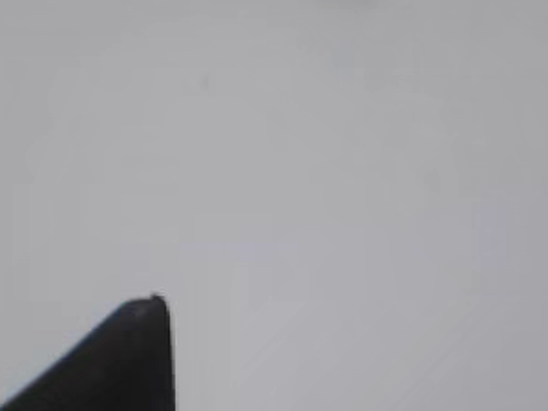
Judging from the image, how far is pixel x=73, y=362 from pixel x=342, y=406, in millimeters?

Roughly 260 mm

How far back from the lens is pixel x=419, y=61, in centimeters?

Roughly 43.6 cm

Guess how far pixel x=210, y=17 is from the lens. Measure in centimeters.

Roughly 45.7 cm

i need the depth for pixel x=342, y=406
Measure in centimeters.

Roughly 35.1 cm

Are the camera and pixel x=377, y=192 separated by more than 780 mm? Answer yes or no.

No

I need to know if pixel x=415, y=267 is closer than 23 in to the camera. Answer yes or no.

Yes

